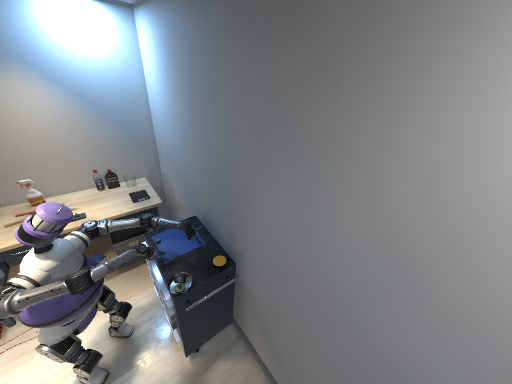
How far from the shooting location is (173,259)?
146.6cm

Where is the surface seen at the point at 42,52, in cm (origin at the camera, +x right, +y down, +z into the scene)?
(-171.4, -112.0, 160.5)

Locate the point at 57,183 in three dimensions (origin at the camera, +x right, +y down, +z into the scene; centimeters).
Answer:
(-202.5, -8.7, 203.9)

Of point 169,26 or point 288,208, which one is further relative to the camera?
point 169,26

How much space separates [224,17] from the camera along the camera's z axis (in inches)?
36.25

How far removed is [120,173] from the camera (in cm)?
236.5

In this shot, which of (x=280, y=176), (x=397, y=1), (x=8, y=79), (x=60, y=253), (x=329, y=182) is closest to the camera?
(x=397, y=1)

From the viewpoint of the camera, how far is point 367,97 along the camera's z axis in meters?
0.561

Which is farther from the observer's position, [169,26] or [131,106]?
[131,106]

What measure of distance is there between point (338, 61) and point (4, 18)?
7.773 ft

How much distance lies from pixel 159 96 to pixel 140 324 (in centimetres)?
220.4

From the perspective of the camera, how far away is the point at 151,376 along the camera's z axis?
162.7 centimetres

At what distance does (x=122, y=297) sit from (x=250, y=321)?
1.458 meters

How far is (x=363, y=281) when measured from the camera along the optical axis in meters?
0.731

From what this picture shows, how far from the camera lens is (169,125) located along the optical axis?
6.263 ft

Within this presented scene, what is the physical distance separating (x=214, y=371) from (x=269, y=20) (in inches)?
93.97

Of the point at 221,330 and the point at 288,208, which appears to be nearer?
the point at 288,208

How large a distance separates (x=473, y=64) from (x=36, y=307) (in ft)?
6.298

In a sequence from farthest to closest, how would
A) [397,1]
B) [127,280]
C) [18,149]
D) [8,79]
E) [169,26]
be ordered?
[127,280], [18,149], [8,79], [169,26], [397,1]

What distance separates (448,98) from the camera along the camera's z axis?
0.440 metres

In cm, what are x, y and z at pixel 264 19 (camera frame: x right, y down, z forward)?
(3.2, -65.2, 75.5)

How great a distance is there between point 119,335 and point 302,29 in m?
2.569

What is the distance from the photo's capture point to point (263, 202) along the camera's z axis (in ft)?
3.529
